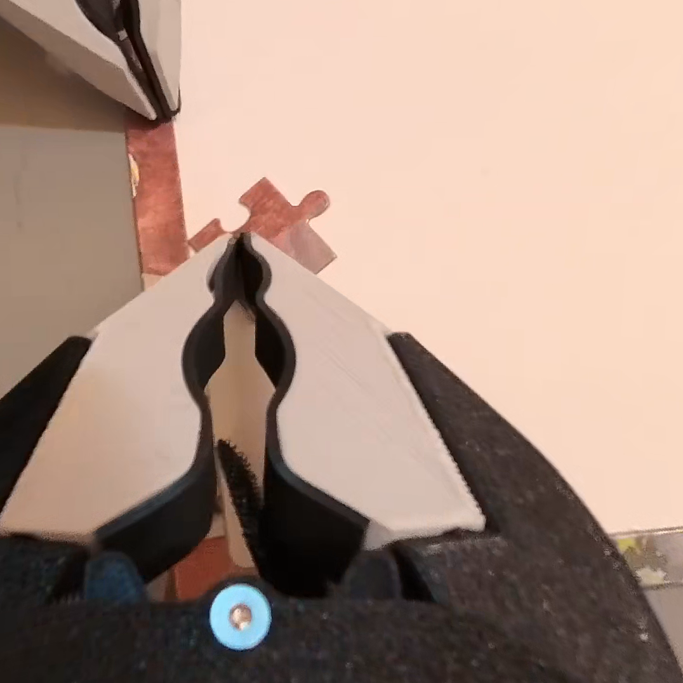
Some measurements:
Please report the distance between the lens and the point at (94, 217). Depth: 5.8 in.
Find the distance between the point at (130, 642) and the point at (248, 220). ~4.9 in
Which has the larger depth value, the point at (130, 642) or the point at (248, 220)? Looks like the point at (248, 220).
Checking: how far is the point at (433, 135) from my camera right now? 6.2 in from the camera.
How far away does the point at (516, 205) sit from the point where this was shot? That's 6.3 in.
